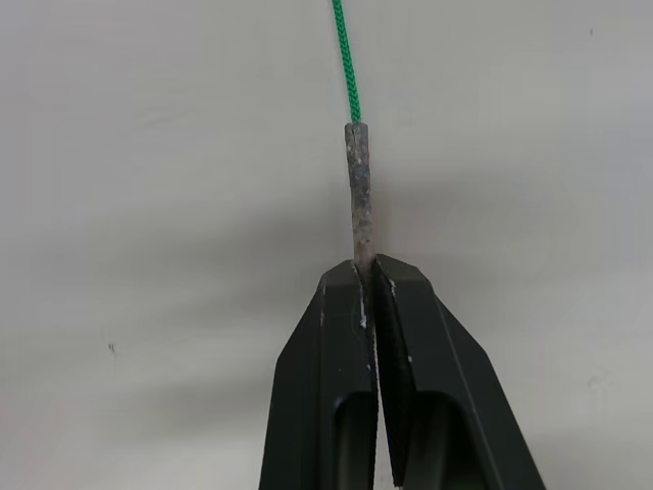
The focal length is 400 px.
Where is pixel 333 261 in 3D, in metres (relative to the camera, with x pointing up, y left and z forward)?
(-0.005, -0.002, 0.101)

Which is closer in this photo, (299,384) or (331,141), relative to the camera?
(299,384)

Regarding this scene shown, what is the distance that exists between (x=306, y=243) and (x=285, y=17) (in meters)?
0.056

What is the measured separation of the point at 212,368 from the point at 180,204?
1.70 inches

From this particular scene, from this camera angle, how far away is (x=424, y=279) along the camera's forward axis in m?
0.078

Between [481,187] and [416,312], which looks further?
[481,187]

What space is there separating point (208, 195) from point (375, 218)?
0.139ft

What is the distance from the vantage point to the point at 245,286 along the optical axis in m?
0.102

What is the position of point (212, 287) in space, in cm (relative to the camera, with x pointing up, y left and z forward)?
(-1.2, 2.9, 10.3)

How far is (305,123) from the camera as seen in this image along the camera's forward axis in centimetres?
9.9

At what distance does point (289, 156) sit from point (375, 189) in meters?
0.023

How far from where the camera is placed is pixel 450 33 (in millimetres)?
100

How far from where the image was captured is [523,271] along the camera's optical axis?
0.335 ft

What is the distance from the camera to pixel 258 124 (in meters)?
0.099

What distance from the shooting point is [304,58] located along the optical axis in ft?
0.323

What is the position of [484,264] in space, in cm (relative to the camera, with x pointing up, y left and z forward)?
(-0.6, -4.0, 10.1)

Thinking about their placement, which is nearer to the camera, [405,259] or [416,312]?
[416,312]

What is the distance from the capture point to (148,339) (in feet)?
0.346

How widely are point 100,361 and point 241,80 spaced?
83 millimetres

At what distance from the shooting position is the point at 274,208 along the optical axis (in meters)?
0.100

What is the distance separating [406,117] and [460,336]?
2.22 inches
